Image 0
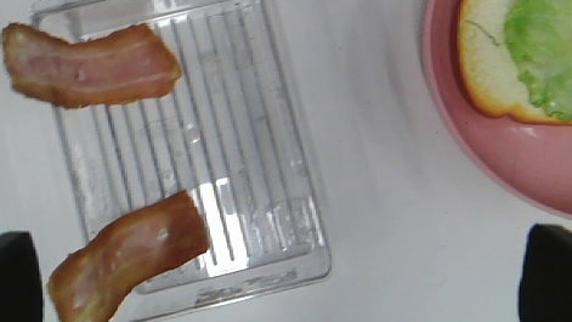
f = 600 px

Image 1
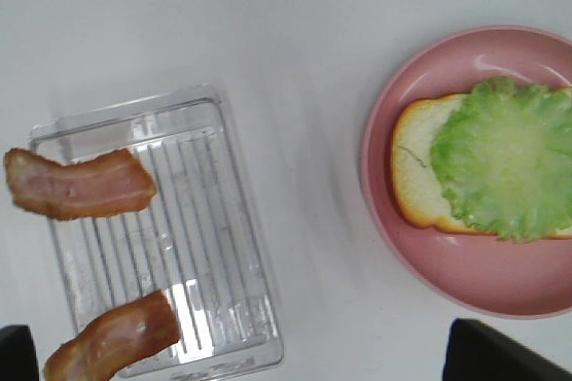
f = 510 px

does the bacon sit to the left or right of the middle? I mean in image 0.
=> left
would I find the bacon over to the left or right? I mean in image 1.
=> left
